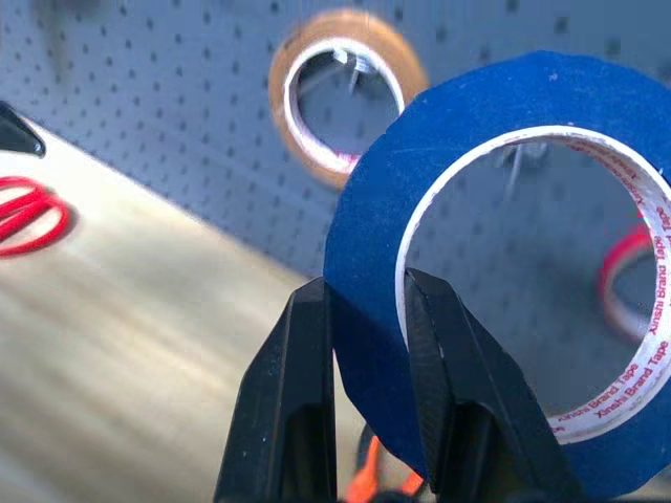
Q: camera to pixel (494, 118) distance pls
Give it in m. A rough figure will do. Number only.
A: 0.10
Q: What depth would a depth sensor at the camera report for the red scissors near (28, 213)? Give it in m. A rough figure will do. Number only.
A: 0.38
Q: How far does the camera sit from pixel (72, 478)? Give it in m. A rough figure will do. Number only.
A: 0.27
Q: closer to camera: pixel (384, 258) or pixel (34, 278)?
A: pixel (384, 258)
